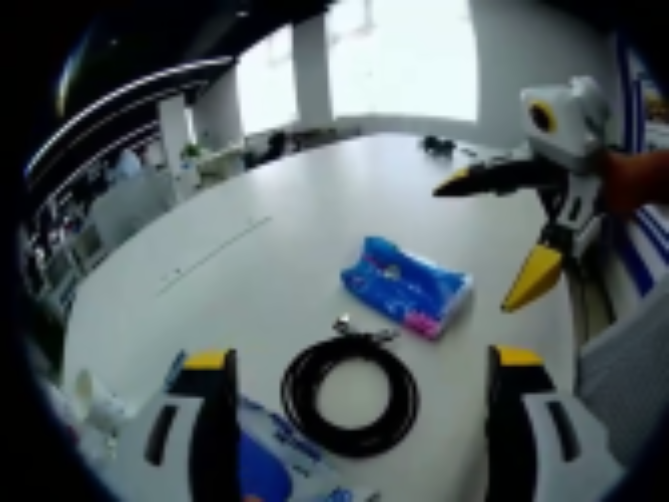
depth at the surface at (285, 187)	23.8 in
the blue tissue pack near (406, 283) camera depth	9.6 in
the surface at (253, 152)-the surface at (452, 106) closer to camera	the surface at (452, 106)
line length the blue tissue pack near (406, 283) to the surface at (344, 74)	112.6 in
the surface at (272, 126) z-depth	118.8 in
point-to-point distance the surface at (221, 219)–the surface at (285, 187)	8.4 in
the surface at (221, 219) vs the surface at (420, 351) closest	the surface at (420, 351)
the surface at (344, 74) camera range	79.0 in
